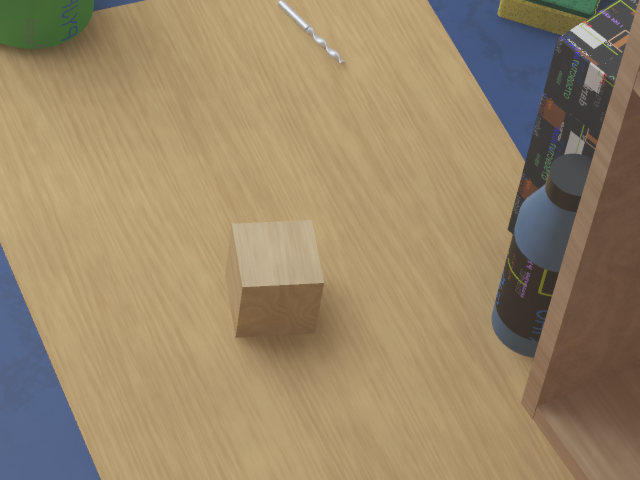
In this picture, how far from the camera is the surface at [161, 191]?
about 1.4 m
In this picture, how far from the camera is the block at [274, 278]?
about 1.3 m
In this picture, how far from the camera is the surface at [545, 209]?
about 1.3 m
In this picture, how far from the camera is the surface at [362, 115]?
about 1.5 m
